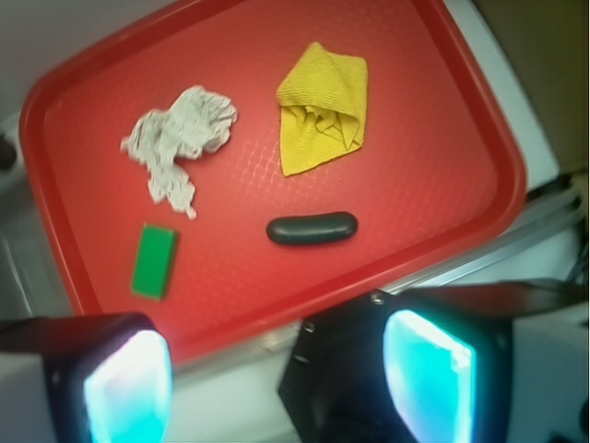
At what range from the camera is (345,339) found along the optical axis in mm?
238

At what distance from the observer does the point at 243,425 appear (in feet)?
0.867

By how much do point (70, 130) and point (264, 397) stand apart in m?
0.310

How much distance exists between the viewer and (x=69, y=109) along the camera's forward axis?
0.283 meters

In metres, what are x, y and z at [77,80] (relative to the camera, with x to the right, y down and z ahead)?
(-0.199, -0.143, 0.282)

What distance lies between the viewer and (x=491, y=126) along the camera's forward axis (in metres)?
0.246

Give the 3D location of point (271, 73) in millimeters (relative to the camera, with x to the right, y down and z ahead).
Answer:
(-8, -136, 268)

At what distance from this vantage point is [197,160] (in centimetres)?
27.0

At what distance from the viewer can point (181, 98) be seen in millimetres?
251

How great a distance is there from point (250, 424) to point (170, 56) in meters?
0.344

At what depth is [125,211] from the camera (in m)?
0.275

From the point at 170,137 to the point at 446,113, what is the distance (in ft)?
0.788

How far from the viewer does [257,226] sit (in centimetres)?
26.5

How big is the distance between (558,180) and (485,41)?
14.4 centimetres

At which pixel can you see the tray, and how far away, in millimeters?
[433, 185], 256 millimeters

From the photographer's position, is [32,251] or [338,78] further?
[32,251]

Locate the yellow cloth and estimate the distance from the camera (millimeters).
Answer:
(323, 105), 230 millimeters
